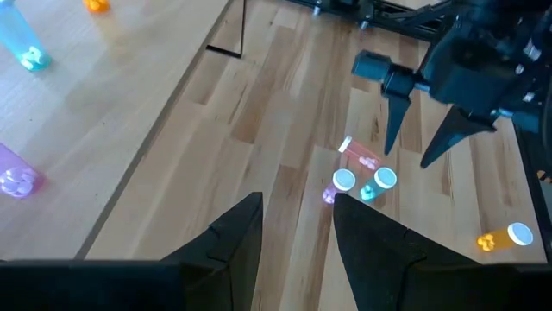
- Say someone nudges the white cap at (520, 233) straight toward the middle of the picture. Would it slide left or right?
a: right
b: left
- b
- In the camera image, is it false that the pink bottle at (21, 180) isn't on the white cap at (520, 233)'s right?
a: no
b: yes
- a
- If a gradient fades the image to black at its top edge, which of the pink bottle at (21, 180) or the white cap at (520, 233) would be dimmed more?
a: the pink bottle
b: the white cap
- a
